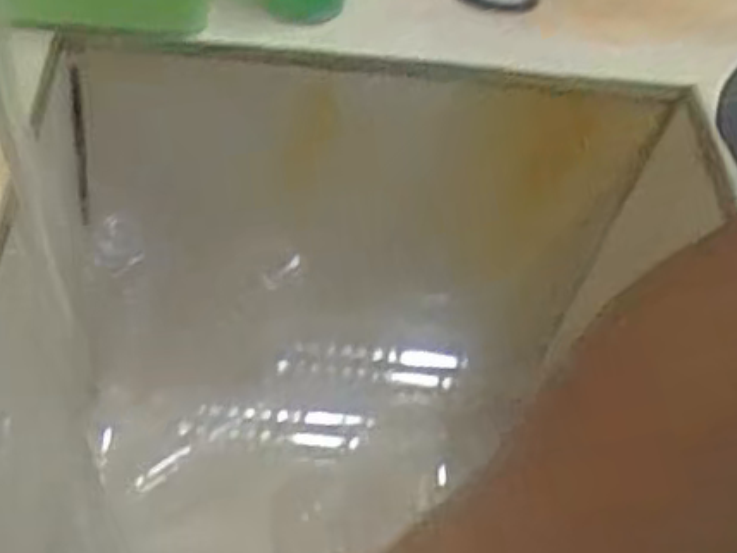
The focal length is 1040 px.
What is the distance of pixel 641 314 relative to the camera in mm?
447

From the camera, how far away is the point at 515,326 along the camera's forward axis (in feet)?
2.837

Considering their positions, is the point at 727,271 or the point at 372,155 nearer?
the point at 727,271

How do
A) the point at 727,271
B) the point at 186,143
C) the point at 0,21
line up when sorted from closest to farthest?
the point at 727,271 → the point at 0,21 → the point at 186,143

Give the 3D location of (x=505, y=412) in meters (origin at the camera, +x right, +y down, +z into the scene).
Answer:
(0.106, 0.110, 0.905)

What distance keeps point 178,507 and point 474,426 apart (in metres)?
0.255

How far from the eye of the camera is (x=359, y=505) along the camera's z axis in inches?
34.29

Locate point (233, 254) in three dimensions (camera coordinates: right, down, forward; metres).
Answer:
(-0.103, -0.016, 0.787)

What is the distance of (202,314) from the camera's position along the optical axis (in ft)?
2.706

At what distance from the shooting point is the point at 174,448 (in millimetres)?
833

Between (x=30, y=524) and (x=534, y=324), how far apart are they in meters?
0.417

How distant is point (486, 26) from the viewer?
0.707 metres

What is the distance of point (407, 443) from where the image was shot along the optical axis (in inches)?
34.42

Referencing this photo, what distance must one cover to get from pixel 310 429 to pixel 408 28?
32.5 centimetres

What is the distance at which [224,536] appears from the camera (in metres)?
0.843

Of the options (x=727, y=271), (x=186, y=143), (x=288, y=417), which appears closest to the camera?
(x=727, y=271)

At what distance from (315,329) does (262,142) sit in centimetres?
19.6

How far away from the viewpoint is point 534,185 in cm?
76.8

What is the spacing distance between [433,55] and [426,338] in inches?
10.65

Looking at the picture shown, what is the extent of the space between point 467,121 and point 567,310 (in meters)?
0.204

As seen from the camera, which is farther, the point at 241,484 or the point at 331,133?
the point at 241,484

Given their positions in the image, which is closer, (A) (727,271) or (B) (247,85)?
(A) (727,271)

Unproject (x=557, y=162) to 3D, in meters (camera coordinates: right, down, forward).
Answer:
(0.124, -0.078, 0.751)
